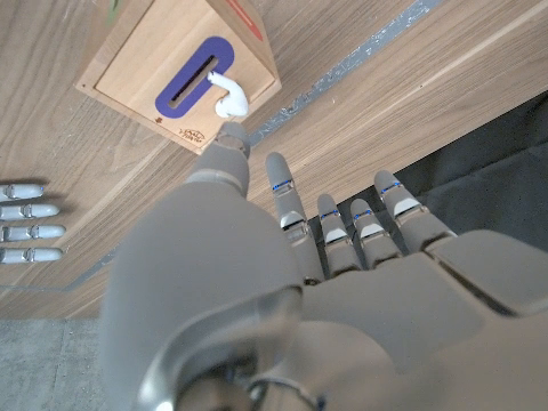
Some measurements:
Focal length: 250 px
In terms of depth, which comes first from the camera: the spot at (x=168, y=83) or the spot at (x=384, y=145)? -> The spot at (x=168, y=83)
What's the depth to the spot at (x=484, y=71)? -> About 32.4 centimeters
Along the viewing direction, how far away is the spot at (x=66, y=159)? -> About 32.1 centimeters
For this image, determine the depth of the spot at (x=452, y=27). -> About 26.8 centimeters
Does the spot at (x=90, y=243) lie beyond 93 centimeters of the camera? Answer yes or no. -> No
Under 25 centimeters from the camera, the spot at (x=89, y=204)? Answer yes or no. -> No
